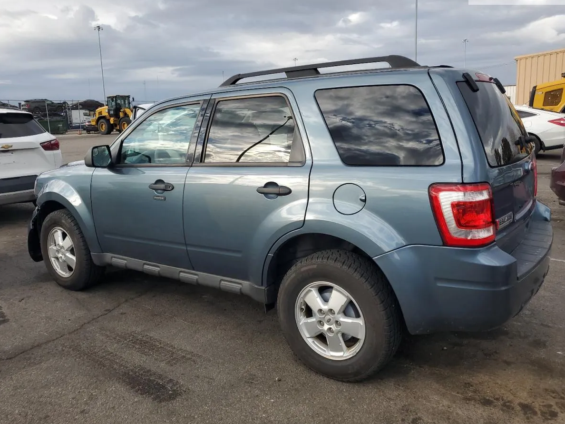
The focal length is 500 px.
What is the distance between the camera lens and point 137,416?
2.71 metres

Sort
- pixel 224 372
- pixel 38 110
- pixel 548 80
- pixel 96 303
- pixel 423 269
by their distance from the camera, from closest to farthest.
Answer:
pixel 423 269 → pixel 224 372 → pixel 96 303 → pixel 548 80 → pixel 38 110

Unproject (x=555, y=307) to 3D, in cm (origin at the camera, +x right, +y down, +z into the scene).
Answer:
(218, 76, 404)

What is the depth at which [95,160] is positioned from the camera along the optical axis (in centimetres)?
410

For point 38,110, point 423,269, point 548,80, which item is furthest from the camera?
point 38,110

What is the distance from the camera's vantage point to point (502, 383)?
9.75ft

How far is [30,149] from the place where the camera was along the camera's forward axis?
7383mm

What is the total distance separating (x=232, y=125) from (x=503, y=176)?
5.84ft

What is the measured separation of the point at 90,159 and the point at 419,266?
2.82 meters

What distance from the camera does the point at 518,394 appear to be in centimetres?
284

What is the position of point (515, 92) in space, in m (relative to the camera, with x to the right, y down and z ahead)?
(11.22, -5.76, 24.27)

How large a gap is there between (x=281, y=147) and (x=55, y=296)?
2747mm

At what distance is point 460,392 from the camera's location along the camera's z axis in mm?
2883

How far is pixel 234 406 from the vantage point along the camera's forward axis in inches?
110

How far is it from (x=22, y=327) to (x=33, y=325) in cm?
8

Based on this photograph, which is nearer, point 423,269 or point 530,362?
point 423,269

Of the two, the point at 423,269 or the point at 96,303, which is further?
the point at 96,303

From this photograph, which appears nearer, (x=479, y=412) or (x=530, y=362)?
(x=479, y=412)

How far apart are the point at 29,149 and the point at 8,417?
18.2 ft

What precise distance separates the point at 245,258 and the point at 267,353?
0.67 metres

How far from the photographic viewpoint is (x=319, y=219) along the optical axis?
2.90m

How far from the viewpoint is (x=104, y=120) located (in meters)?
32.6

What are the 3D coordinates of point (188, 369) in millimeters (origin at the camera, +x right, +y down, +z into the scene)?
(-600, 1002, 3197)
